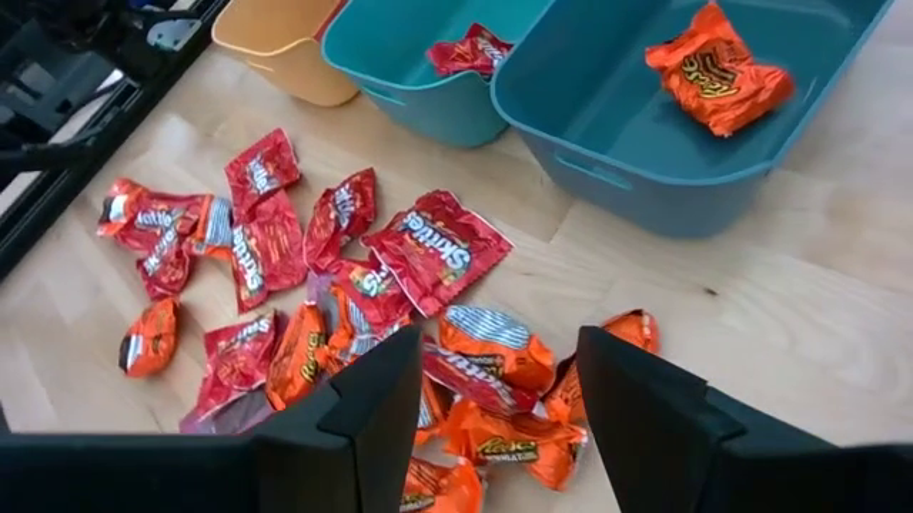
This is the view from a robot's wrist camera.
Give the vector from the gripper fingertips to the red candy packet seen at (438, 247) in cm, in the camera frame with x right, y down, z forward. (-2.3, -2.6, 18.6)
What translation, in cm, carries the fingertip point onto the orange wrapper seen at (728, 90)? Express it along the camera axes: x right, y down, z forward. (14.1, -11.4, 14.8)
